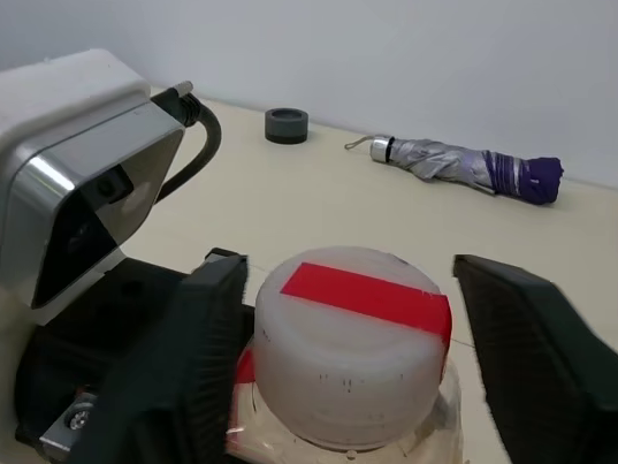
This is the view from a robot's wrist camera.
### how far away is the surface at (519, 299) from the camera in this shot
Approx. 7.5 cm.

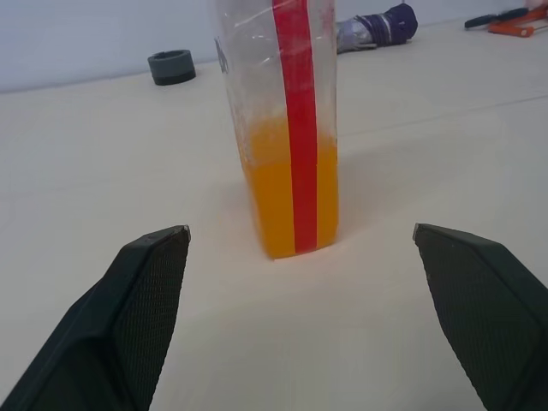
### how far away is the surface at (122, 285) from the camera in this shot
Approx. 6.5 cm.

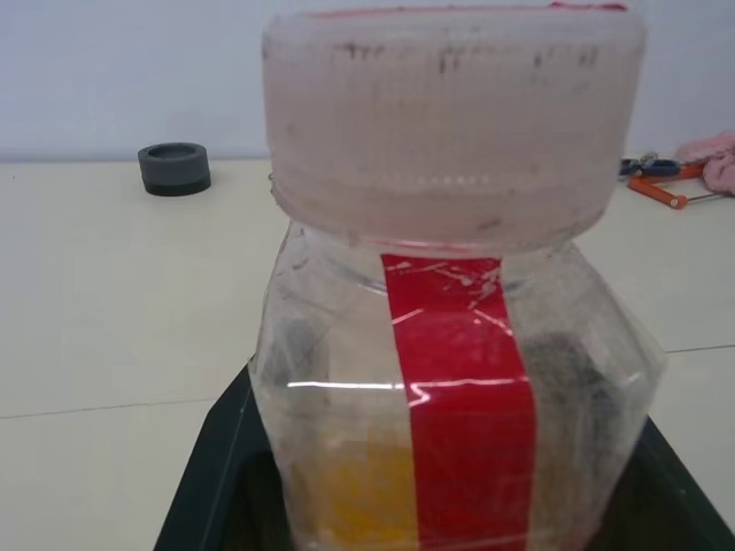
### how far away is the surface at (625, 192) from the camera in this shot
Approx. 48.7 cm.

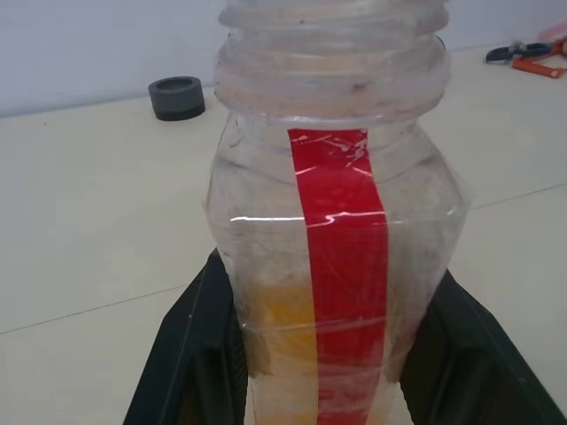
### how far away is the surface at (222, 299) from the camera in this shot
Approx. 6.4 cm.

